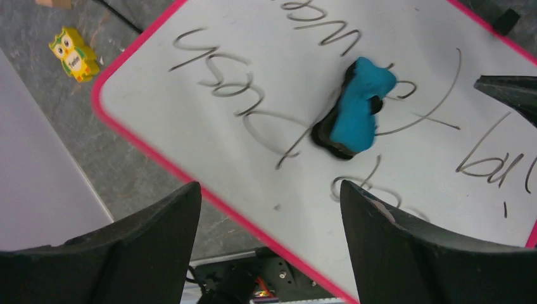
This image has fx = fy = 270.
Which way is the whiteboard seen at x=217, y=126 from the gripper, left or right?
left
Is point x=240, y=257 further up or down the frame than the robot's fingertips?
down
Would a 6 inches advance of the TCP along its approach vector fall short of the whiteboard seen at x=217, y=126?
no
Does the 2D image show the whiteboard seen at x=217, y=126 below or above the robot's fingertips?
above
